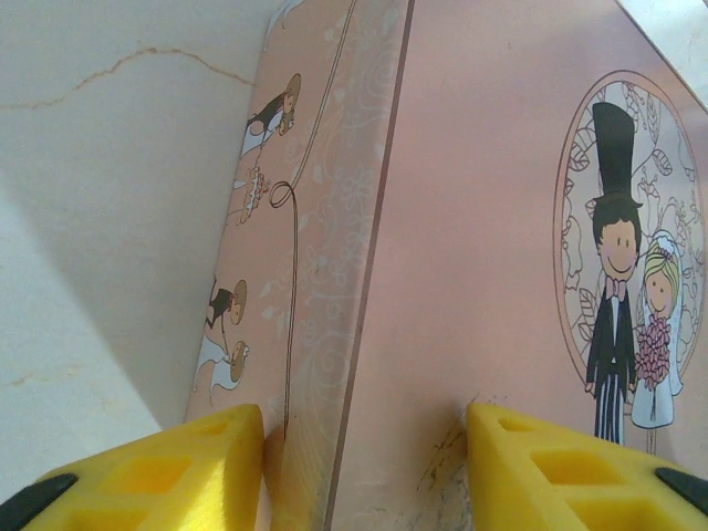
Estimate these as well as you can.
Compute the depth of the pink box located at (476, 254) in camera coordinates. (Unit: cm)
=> 9.6 centimetres
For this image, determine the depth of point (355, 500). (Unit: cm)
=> 7.6 centimetres
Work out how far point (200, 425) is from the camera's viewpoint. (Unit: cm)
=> 8.1 centimetres
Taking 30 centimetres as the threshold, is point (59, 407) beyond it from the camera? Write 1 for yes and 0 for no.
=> 0
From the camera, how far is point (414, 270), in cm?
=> 8.6 centimetres
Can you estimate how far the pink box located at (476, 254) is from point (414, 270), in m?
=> 0.019 metres
